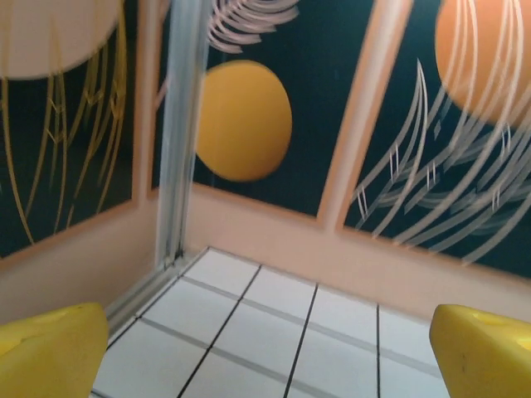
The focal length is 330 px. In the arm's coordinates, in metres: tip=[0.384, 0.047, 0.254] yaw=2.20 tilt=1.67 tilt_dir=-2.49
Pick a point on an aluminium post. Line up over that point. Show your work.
Aluminium post: pixel (177, 133)
Going straight down, the gripper lands: below the image
Offset right in the image ≈ -0.132 m
Offset up in the image ≈ 0.427 m
Image right, in the arm's axes = (cos(yaw), sin(yaw)) = (cos(2.20), sin(2.20)) = (-0.589, 0.808)
Image up, in the arm's axes = (-sin(yaw), cos(yaw)) = (-0.808, -0.589)
Move = offset right · image right + offset up · image up = -0.132 · (-0.589, 0.808) + 0.427 · (-0.808, -0.589) = (-0.267, -0.358) m
Target = tip + move = (0.384, 0.047) + (-0.267, -0.358) = (0.117, -0.311) m
Distance to move = √((-0.267)² + (-0.358)²) = 0.447 m
Lined up to begin with (within 0.02 m)? 0.447 ≥ 0.02, so no
